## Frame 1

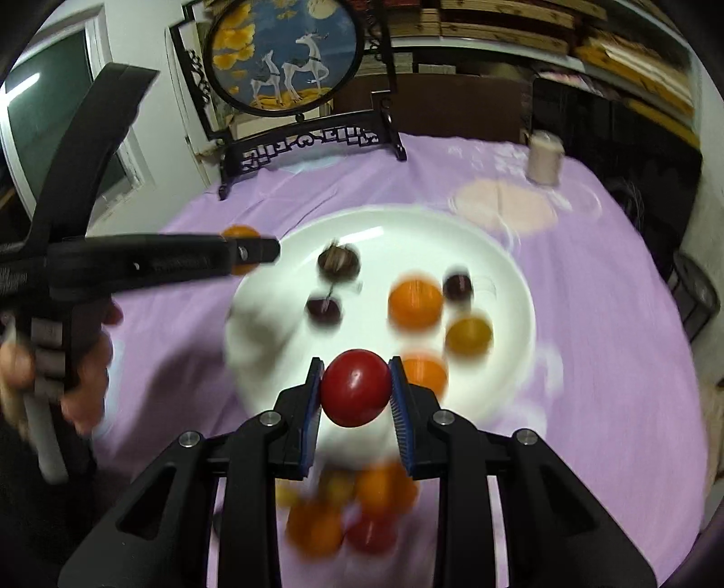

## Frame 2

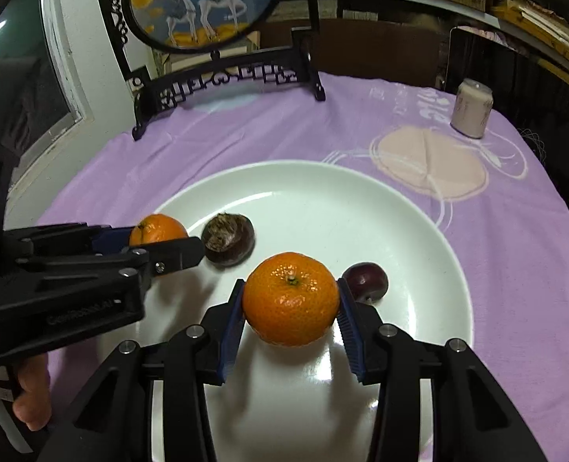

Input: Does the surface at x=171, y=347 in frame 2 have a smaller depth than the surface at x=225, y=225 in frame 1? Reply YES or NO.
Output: YES.
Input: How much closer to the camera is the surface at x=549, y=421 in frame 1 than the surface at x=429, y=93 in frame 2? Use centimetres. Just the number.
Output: 24.2
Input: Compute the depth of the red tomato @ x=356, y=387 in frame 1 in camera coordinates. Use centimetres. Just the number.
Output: 9.9
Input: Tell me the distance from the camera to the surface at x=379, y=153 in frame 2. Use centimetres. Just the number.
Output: 26.6
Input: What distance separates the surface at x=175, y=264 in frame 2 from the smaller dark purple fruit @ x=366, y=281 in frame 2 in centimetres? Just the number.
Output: 11.1
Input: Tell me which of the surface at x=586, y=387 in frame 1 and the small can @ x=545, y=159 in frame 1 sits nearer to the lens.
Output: surface at x=586, y=387 in frame 1
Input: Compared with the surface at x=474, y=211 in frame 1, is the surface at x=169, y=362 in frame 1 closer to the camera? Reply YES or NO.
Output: YES.
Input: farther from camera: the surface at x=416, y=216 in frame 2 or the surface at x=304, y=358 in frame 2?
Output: surface at x=416, y=216 in frame 2
